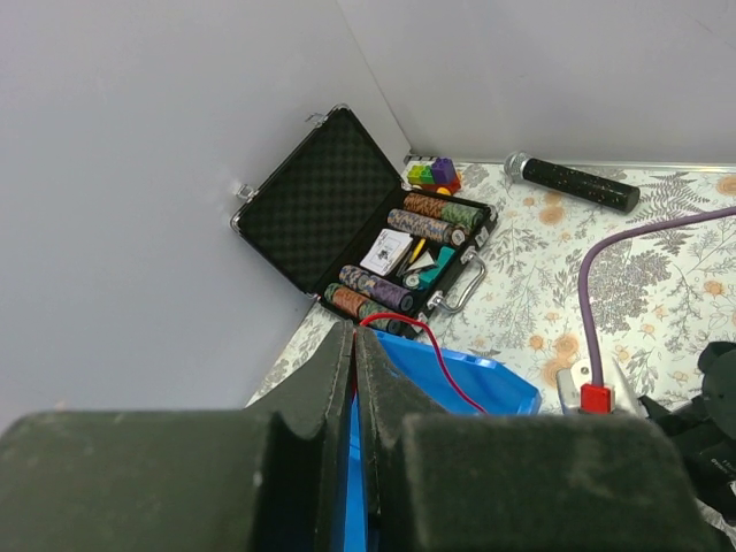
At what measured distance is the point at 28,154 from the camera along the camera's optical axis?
0.53 meters

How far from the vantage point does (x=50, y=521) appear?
2.9 centimetres

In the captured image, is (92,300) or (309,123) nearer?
(92,300)

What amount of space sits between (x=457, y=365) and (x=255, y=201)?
0.42m

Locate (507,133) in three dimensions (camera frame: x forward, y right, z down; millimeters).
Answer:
(855, 283, -278)

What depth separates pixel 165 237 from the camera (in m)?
0.68

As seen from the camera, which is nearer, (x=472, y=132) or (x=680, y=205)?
(x=680, y=205)

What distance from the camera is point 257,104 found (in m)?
0.74

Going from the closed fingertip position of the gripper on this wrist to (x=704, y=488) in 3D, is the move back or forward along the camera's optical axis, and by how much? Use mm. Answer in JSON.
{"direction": "forward", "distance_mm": 172}

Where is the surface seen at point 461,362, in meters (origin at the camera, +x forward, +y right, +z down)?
(0.539, 0.123, 0.099)

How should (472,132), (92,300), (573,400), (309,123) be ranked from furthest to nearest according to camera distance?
(472,132)
(309,123)
(92,300)
(573,400)

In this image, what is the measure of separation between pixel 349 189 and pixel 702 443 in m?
0.66

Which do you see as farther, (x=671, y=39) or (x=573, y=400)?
(x=671, y=39)

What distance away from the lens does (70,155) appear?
1.852ft

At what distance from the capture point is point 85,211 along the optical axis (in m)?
0.59

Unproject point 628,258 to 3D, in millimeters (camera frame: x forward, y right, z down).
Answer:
(631, 380, -31)

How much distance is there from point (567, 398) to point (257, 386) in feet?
2.05

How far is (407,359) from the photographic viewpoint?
62.2 cm

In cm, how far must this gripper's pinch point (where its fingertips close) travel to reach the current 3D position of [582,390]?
25.3

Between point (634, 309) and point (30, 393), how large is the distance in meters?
0.80

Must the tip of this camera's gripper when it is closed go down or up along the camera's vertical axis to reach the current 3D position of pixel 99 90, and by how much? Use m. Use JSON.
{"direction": "up", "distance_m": 0.262}

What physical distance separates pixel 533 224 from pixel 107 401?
2.348ft

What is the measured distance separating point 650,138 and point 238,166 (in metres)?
0.66

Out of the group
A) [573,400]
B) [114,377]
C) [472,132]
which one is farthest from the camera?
[472,132]

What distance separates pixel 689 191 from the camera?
645mm

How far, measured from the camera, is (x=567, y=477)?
0.03 metres

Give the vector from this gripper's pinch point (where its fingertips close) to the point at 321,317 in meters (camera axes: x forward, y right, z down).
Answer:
(0.705, -0.069, 0.053)
